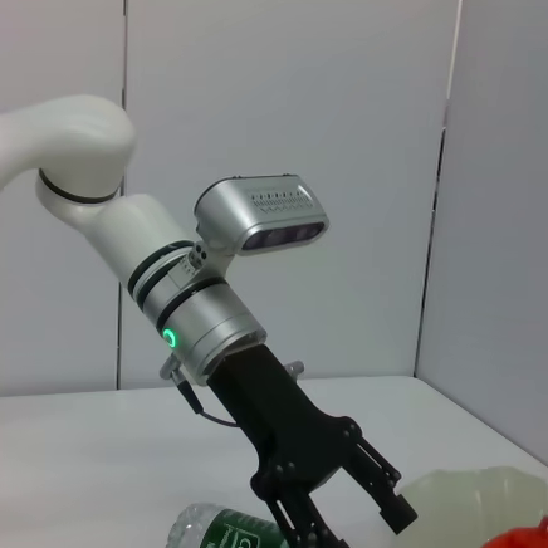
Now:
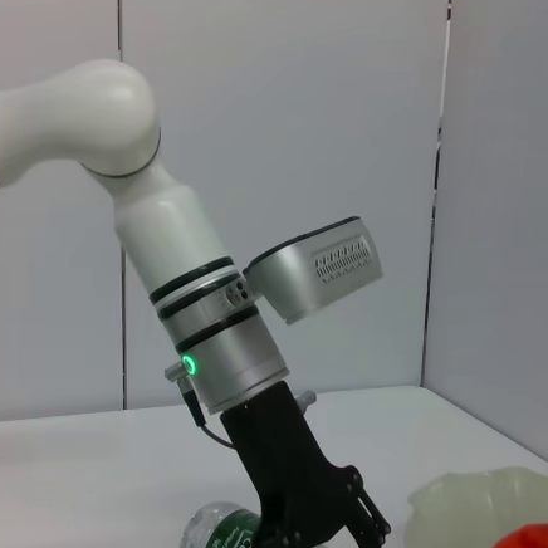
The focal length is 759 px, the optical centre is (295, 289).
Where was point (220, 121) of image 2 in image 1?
[224, 103]
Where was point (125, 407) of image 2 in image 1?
[118, 386]
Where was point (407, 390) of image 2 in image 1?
[400, 379]
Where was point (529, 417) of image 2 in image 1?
[521, 415]
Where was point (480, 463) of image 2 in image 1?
[470, 458]
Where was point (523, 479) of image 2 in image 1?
[512, 479]
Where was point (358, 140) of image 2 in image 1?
[363, 128]
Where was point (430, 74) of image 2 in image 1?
[438, 64]
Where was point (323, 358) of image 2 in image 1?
[318, 346]
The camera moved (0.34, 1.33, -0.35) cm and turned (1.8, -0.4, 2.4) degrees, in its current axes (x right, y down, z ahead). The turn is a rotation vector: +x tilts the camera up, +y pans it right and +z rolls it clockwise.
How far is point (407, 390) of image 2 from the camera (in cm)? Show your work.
Match in image 1: (400, 379)
Lens distortion: small
Without the rotation = (400, 379) rotated by (-1.8, 0.4, -2.4) degrees = (410, 399)
Disparity in y = 399 - 390 = 9 px, too small to triangulate
Depth by eye ~ 103.2 cm
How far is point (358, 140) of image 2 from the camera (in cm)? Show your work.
Match in image 1: (363, 128)
Lens distortion: small
Without the rotation = (363, 128) rotated by (-1.8, 0.4, -2.4) degrees = (362, 150)
Disparity in y = 150 - 140 = 10 px
Pixels from centre = 150 - 289 = -139 px
Depth = (focal length * move down - pixels from centre * move ahead) / disparity = (759 * 1.33 - (-139) * (-0.35)) / 10 = (1009.47 - 48.65) / 10 = 960.82 / 10 = 96.1 cm
